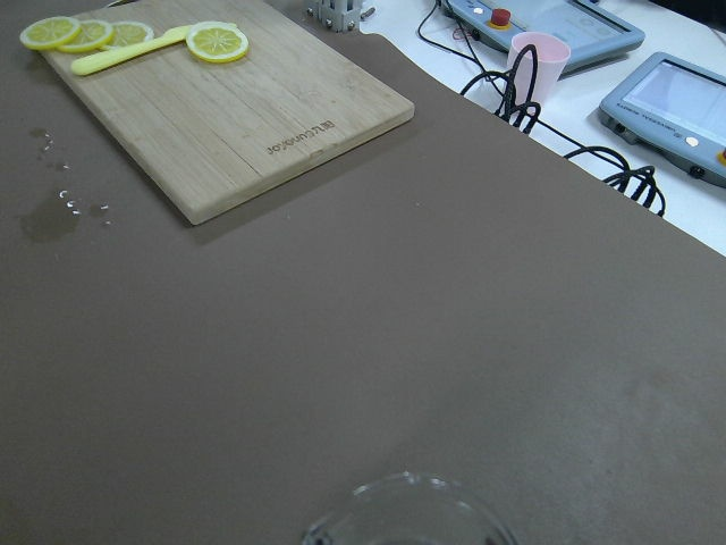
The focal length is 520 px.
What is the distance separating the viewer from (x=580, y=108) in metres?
0.730

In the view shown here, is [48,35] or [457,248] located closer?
[457,248]

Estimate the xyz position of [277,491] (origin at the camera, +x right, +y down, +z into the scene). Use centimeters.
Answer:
(-4.7, 12.0, 28.6)

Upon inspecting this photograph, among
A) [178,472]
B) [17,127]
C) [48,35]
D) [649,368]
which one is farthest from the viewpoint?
[48,35]

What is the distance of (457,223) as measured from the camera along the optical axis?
42.7 centimetres

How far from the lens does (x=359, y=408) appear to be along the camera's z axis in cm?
32.0

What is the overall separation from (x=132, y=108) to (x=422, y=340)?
0.326 metres

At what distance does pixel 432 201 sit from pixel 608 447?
0.739 ft

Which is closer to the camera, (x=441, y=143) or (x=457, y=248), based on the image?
(x=457, y=248)

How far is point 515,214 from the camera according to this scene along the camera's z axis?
0.438 metres

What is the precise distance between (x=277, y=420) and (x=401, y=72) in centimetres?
39.6

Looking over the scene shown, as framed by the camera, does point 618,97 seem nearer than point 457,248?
No

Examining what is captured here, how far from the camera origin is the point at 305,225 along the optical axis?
0.412 meters

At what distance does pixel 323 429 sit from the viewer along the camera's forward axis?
0.310 m

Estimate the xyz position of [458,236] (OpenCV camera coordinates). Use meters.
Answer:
(0.075, -0.027, 0.418)

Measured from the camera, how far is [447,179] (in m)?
0.459

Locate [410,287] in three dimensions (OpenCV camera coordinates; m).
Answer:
(0.033, 0.012, 0.381)

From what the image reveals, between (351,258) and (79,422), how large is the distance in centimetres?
20.4

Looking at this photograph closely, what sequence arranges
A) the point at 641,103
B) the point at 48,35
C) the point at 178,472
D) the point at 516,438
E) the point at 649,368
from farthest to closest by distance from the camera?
the point at 641,103 > the point at 48,35 > the point at 649,368 > the point at 516,438 > the point at 178,472

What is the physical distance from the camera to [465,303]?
37.6 centimetres

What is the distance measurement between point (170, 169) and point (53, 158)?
10.9 centimetres

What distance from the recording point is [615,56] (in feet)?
2.720

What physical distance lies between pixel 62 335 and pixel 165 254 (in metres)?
0.086
